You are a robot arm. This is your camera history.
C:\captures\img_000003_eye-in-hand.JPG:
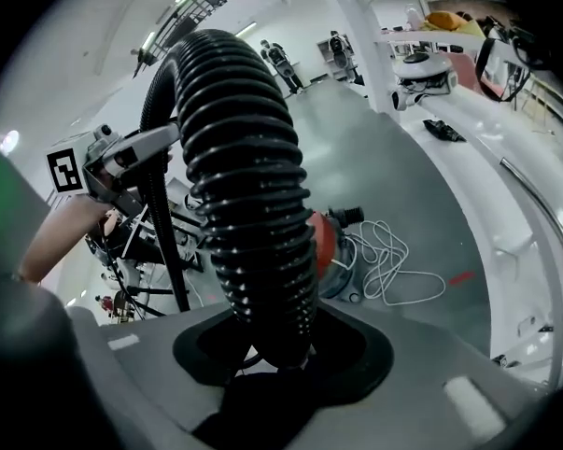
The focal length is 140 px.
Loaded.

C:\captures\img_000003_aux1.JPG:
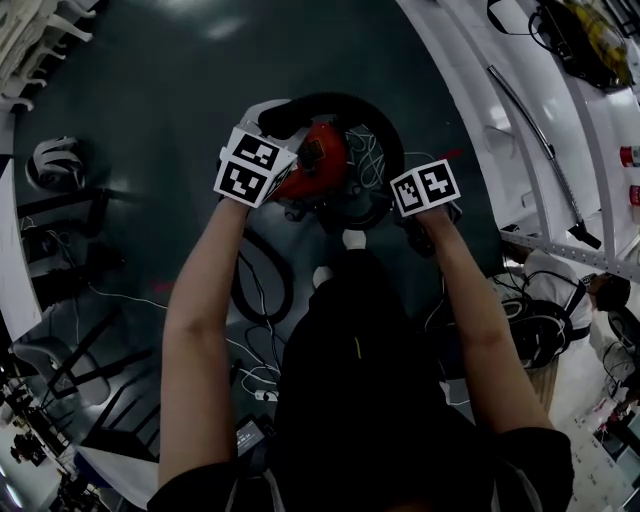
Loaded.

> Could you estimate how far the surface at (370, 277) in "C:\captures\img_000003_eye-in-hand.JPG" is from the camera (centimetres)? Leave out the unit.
57.7
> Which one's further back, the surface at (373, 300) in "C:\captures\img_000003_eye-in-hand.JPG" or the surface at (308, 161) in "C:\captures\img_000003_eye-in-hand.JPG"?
surface at (308, 161) in "C:\captures\img_000003_eye-in-hand.JPG"
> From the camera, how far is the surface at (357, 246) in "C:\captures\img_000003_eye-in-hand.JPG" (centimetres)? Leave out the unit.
67.7
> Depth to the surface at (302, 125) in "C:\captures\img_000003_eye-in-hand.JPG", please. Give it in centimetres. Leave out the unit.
174.9
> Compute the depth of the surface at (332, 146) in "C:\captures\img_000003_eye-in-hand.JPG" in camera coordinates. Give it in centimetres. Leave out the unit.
116.8
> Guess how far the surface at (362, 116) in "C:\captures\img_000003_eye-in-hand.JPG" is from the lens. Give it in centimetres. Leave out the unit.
115.4
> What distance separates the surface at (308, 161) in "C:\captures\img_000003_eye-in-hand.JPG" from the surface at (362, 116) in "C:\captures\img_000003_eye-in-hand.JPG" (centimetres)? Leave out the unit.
81.9
